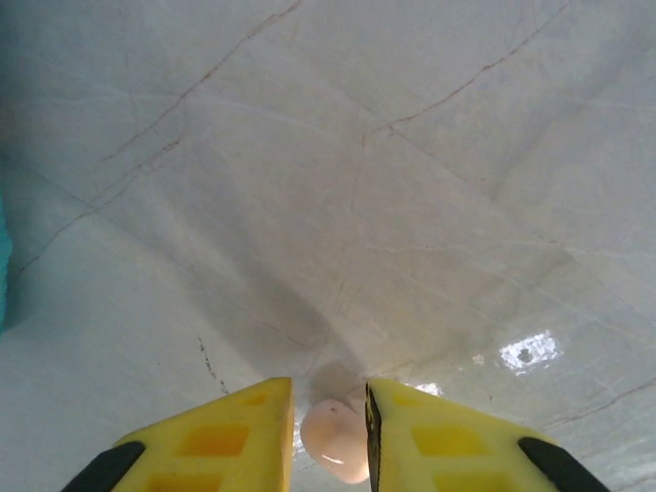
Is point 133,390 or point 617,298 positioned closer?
point 617,298

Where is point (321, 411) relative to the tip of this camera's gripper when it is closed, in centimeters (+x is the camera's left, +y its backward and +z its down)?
(0.2, -1.0, 0.7)

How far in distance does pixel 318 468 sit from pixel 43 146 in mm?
112

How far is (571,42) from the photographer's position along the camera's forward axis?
0.269 feet

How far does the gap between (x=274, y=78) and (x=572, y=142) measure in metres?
0.067

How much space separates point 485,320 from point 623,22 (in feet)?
0.225

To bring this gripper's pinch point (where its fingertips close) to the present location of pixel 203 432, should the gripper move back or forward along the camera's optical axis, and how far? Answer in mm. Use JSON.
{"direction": "back", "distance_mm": 23}

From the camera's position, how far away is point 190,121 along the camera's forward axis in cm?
9.4

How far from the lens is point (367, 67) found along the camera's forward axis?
8.7 cm

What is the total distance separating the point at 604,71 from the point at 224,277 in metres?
0.096

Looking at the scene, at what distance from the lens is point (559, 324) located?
96 mm

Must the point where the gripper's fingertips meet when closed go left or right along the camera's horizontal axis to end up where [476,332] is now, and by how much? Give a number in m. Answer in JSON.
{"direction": "right", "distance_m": 0.036}

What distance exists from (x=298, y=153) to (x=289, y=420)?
0.192 ft

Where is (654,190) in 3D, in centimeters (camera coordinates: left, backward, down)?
(-7.2, -8.7, -1.2)

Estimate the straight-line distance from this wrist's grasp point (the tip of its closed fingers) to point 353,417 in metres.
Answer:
0.014

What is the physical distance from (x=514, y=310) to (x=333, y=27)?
77 millimetres

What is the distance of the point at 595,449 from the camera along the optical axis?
102 mm

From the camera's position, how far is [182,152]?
0.316ft

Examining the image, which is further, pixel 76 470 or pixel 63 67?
pixel 76 470

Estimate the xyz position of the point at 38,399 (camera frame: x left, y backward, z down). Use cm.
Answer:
(8.5, -11.8, 4.5)

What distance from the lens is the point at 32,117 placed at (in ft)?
0.323

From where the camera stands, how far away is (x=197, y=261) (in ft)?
0.336

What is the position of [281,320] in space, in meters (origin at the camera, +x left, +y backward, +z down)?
(0.011, -0.104, 0.019)

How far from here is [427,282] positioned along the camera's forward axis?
3.82 inches
